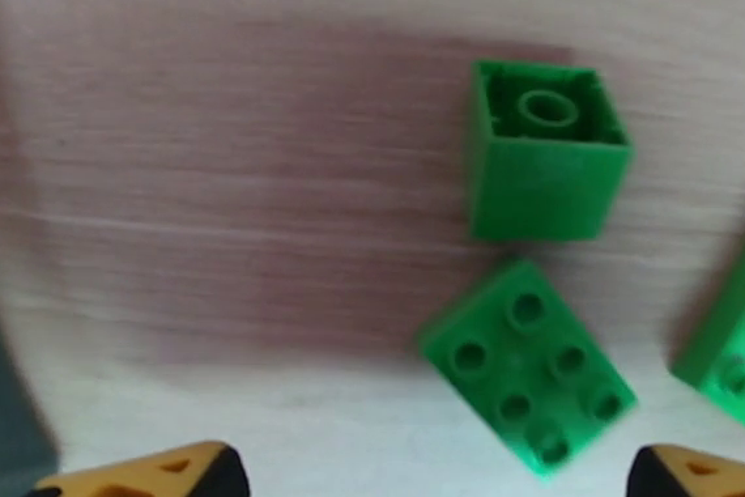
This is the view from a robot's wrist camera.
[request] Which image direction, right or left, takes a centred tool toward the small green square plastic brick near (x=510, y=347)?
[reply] Right.
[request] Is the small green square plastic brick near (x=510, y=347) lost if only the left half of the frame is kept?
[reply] Yes.
